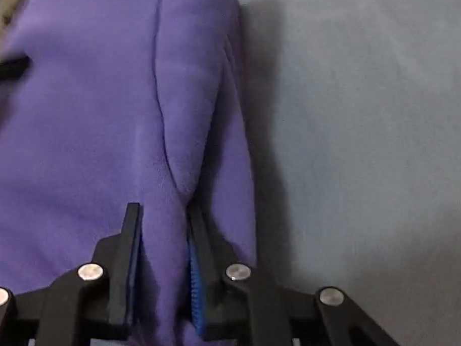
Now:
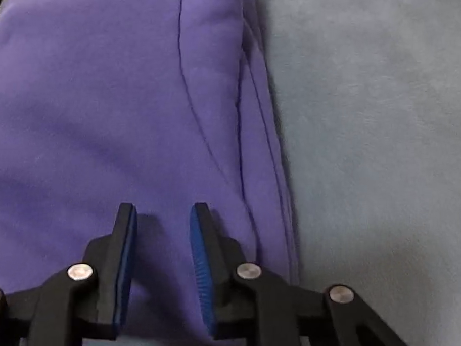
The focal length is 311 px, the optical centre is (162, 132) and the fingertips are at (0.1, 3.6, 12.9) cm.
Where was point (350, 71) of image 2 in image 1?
[332, 68]
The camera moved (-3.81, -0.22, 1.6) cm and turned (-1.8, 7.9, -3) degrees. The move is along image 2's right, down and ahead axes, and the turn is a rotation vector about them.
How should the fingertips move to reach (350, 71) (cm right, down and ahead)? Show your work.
Same point in image 1: (332, 68)
Lens distortion: too large to triangulate
Depth ≈ 17.4 cm
Right of the camera ≈ 12.3 cm
Down from the camera ≈ -4.0 cm
Offset = (right, down, depth) − fingertips = (12.3, -4.0, 17.4) − (0.1, 3.6, 12.9) = (12.2, -7.6, 4.5) cm
Between the fingers? no
